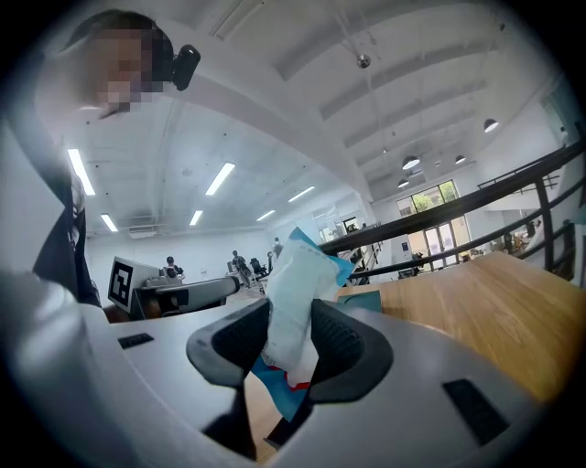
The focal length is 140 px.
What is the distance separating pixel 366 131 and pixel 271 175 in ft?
11.801

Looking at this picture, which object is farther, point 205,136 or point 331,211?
point 331,211

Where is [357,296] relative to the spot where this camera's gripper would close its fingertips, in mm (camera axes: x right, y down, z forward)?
(240, 171, 322)

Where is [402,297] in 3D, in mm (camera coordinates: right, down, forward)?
(417, 243, 405)

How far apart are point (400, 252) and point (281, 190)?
733.4 centimetres

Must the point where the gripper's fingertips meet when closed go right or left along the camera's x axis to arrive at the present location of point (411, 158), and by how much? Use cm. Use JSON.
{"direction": "right", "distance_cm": 316.0}

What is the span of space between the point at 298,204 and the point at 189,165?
509.4 centimetres

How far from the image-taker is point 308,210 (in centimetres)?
668.7

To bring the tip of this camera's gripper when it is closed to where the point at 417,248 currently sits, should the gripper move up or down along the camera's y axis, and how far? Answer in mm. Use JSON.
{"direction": "down", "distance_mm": 815}

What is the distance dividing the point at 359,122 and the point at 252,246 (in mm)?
7255

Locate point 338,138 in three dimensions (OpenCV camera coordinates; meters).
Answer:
(1.468, -2.896, 3.654)

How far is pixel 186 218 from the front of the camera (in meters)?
5.276

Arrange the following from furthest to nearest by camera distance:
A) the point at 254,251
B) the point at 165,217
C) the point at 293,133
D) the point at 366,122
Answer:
1. the point at 254,251
2. the point at 165,217
3. the point at 366,122
4. the point at 293,133

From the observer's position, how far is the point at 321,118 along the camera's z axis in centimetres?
276.6

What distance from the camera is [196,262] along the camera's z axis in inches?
212.66

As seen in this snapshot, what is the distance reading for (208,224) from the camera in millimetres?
6167

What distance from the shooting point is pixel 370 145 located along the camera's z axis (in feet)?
13.386

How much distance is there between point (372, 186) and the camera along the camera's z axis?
6.990 m

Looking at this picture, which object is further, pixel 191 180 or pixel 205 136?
pixel 191 180

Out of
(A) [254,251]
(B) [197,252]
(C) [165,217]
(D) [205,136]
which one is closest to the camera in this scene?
(D) [205,136]

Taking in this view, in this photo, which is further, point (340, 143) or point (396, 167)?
point (396, 167)

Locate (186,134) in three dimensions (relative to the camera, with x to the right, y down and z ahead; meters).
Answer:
(-2.151, -2.022, 2.096)

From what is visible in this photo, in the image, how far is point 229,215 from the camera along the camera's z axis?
7.006 m

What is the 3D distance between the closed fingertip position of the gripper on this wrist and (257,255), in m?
7.851

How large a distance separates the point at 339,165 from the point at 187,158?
3.611m

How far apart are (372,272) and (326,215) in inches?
222.98

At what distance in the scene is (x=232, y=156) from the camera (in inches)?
130.95
